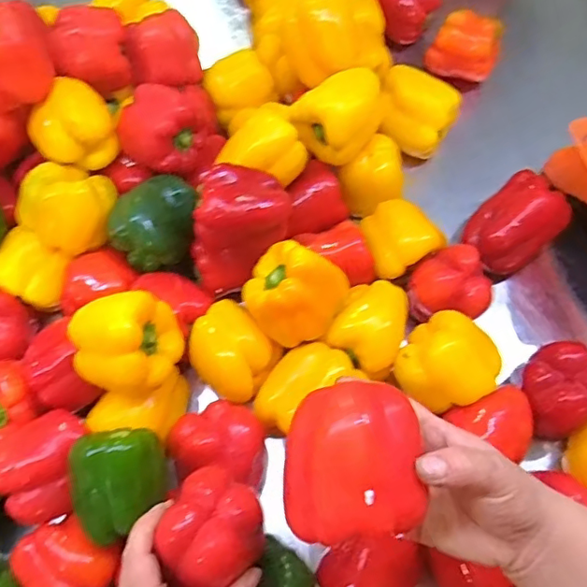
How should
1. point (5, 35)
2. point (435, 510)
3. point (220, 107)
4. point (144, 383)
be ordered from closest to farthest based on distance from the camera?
1. point (435, 510)
2. point (144, 383)
3. point (5, 35)
4. point (220, 107)

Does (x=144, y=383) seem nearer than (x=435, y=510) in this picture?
No

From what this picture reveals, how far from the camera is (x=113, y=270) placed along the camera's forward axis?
0.559 meters

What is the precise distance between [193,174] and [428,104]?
287 mm

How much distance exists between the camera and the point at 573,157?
0.571 m

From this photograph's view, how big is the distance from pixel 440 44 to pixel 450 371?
447 millimetres

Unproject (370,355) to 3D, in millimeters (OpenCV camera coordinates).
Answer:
(74, 60, 533)

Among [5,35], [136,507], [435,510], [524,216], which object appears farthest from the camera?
[524,216]

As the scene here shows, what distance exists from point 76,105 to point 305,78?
0.826 feet

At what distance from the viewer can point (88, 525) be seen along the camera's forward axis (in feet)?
1.417

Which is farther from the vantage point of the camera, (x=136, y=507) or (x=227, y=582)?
(x=136, y=507)

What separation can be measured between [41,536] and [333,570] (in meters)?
0.249

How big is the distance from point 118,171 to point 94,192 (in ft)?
0.201

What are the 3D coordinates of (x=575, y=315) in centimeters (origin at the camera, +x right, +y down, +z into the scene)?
(34.6, 2.7, 67.8)

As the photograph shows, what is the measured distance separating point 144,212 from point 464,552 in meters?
0.398

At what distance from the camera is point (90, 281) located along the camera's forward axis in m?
0.552

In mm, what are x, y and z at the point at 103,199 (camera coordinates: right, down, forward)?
(-195, -96, 566)

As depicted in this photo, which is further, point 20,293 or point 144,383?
point 20,293

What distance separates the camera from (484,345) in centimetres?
51.9

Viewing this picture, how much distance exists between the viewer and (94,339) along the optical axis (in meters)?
0.469

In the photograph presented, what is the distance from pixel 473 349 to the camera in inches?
20.03

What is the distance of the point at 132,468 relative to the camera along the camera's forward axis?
431 mm

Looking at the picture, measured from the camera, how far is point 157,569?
38.5 cm
